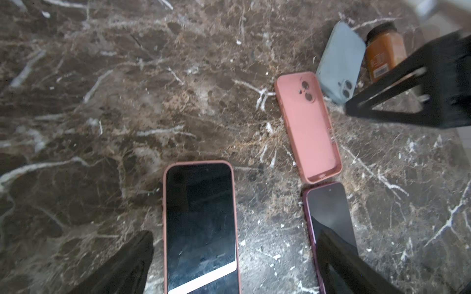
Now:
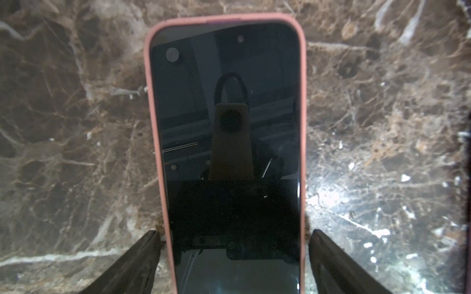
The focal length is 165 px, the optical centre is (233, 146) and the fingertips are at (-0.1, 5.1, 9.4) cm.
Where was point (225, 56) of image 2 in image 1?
[200, 176]
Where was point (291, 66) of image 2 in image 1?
[228, 179]
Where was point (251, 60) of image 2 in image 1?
[211, 177]
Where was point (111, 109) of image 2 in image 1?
[136, 201]
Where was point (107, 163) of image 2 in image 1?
[127, 234]
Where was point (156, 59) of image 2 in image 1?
[167, 178]
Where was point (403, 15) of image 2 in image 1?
[270, 157]
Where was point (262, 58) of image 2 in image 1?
[216, 176]
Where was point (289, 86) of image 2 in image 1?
[228, 187]
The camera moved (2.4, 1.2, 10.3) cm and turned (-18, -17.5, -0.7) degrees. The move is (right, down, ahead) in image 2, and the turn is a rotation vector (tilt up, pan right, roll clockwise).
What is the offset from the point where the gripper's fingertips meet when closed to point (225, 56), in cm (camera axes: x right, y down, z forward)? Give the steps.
Same point in image 1: (200, 176)
Lens distortion: small, but non-square pixels can throw off triangulation
Depth by eye ≈ 7.9 cm
Right of the camera ≈ -0.4 cm
Down from the camera ≈ -4.1 cm
From the fingertips = (right, down, depth) - fingertips = (-0.4, -4.1, 7.9) - (-0.1, 5.1, 9.4) = (-0.3, -9.2, -1.5) cm
Would closing now pinch that exact spot? no
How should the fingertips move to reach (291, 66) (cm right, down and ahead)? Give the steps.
Same point in image 1: (228, 179)
Lens distortion: small, but non-square pixels can throw off triangulation
Depth by eye ≈ 8.1 cm
Right of the camera ≈ 2.9 cm
Down from the camera ≈ -3.7 cm
From the fingertips = (right, down, depth) - fingertips = (2.9, -3.7, 8.1) - (-0.1, 5.1, 9.4) = (3.0, -8.8, -1.3) cm
Would closing now pinch that exact spot? no
